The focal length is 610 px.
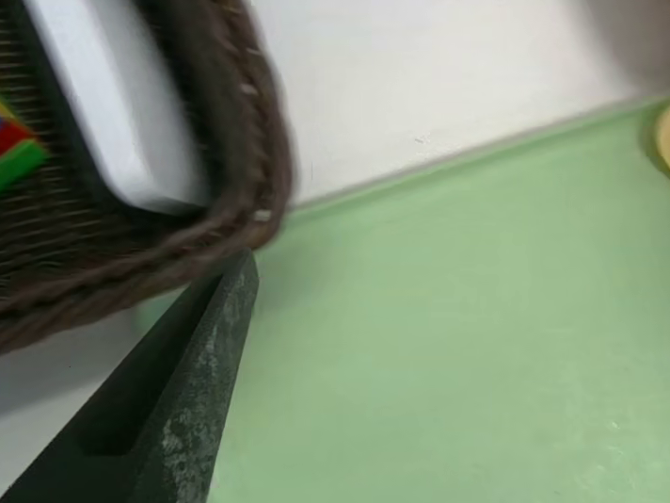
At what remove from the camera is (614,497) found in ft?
0.907

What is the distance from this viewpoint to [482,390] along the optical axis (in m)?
0.288

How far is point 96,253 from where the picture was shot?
29.9 cm

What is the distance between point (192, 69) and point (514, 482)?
233mm

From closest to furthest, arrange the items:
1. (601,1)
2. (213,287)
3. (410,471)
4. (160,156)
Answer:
(213,287)
(160,156)
(410,471)
(601,1)

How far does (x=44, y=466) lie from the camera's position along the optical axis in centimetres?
7.7

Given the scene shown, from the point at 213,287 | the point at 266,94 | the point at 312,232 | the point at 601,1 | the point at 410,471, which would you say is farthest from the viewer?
the point at 601,1

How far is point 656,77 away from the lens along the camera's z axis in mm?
316

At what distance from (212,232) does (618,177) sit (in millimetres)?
217

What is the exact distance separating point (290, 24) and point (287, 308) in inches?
5.88

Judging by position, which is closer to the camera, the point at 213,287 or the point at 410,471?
the point at 213,287

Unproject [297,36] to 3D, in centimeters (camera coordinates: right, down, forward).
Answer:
(-1.8, -11.2, 33.0)

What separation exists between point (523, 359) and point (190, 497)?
0.232 metres

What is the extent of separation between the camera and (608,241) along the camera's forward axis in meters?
0.300

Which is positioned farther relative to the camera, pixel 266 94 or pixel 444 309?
pixel 444 309

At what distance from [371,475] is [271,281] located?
0.104 meters

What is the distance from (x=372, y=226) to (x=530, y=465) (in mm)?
141

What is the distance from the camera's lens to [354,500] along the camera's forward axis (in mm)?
281

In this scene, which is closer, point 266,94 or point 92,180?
point 266,94

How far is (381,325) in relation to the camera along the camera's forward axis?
29.5cm

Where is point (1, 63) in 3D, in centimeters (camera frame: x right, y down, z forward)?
(-15.4, -8.7, 31.7)

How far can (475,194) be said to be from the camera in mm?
306

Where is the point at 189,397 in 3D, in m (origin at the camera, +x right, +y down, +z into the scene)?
(-0.020, 0.021, 0.090)
